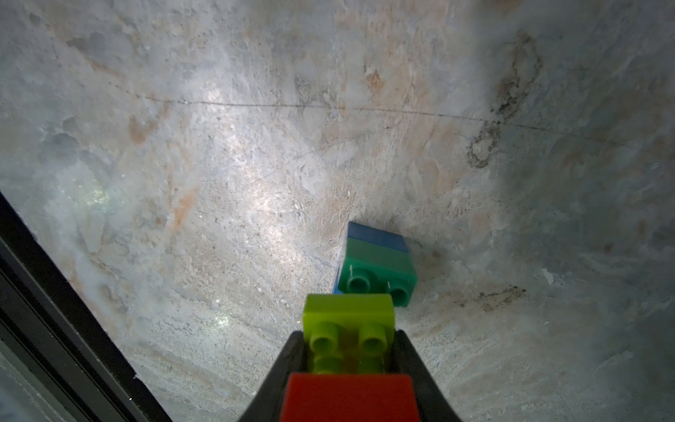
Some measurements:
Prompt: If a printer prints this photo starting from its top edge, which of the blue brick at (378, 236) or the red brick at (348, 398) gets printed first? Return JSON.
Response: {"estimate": "the blue brick"}

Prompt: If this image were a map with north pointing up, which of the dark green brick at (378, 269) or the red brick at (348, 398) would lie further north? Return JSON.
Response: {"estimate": "the dark green brick"}

